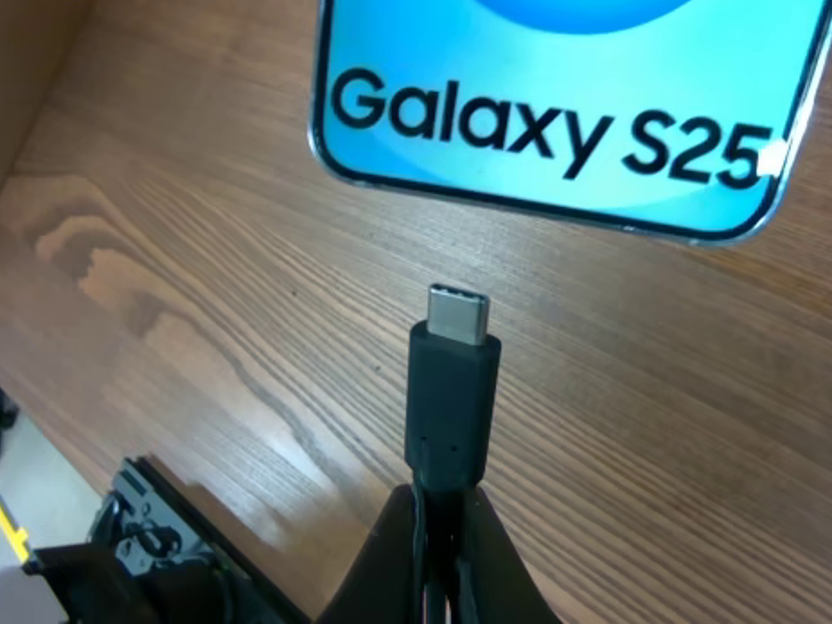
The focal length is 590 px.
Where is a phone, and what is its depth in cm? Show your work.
Pixel: (583, 99)
Edge pixels: (313, 109), (811, 109)
Size in pixels = 811 - 313 = 498 px
Real size ≈ 6.8 cm
Depth = focal length × real size / size in pixels = 590 × 6.8 / 498 = 8.1 cm
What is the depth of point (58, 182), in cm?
65.1
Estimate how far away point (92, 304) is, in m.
0.588
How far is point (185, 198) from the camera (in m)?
0.561
